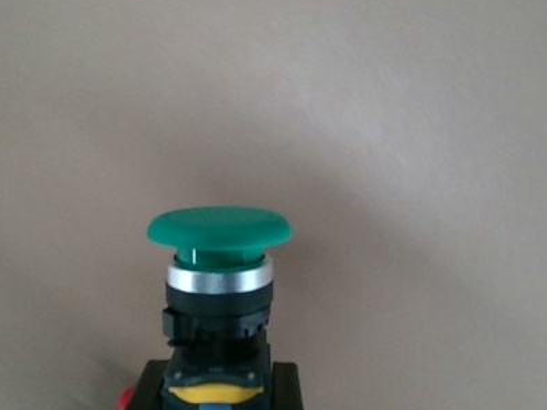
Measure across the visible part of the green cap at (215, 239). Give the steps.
True size ≈ 3.8 cm
Edges: (150, 239), (288, 239)
Size in pixels = 288 − 150 = 138 px
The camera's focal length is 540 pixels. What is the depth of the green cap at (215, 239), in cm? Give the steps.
Distance from the camera = focal length × true size / size in pixels = 540 × 3.8 / 138 = 14.9 cm
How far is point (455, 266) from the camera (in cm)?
31.9
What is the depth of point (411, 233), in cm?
32.0
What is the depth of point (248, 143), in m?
0.32
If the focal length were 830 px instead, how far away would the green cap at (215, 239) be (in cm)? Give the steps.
Distance from the camera = focal length × true size / size in pixels = 830 × 3.8 / 138 = 22.9 cm
